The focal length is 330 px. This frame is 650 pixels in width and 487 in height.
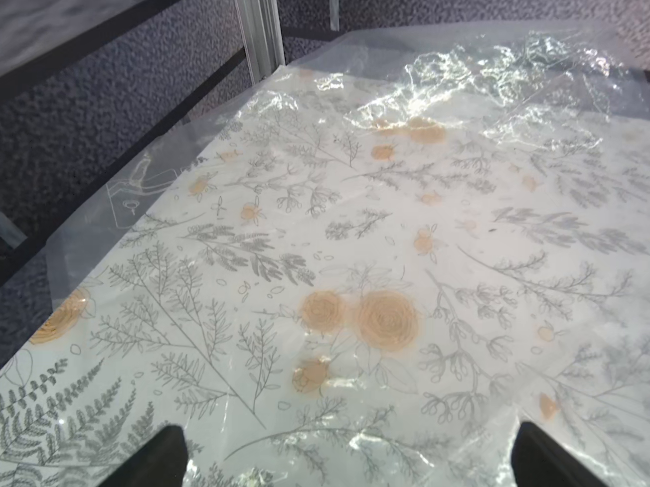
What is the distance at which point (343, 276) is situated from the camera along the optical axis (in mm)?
237

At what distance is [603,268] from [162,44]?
1.349 ft

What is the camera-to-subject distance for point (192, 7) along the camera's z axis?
0.353 metres

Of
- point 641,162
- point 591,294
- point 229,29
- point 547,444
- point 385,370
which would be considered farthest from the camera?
point 229,29

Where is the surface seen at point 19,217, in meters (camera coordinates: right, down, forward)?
(-0.213, -0.017, 0.246)

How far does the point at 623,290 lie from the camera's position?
21.4cm

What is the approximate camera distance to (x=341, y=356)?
0.661 ft

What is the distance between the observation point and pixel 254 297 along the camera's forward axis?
0.758 ft

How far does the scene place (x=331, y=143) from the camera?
0.334 metres

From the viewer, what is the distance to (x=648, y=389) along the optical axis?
177 millimetres

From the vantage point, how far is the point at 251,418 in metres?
0.184

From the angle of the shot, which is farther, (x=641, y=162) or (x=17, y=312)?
(x=641, y=162)

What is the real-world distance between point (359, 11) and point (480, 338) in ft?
1.209

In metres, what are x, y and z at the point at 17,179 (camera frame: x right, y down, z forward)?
(-0.209, -0.041, 0.240)

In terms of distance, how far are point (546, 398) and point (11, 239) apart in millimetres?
356

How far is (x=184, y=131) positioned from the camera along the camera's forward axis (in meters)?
0.357

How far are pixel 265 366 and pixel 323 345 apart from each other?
0.036 meters

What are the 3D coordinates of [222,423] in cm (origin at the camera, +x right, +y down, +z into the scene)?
(-5.5, 9.1, 18.3)

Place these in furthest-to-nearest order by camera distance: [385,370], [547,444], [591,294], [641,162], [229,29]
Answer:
[229,29] → [641,162] → [591,294] → [385,370] → [547,444]

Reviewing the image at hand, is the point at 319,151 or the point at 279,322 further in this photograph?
the point at 319,151

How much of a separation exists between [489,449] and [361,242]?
14.5 centimetres

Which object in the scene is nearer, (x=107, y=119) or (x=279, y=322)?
(x=279, y=322)

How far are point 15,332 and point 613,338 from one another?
1.345ft
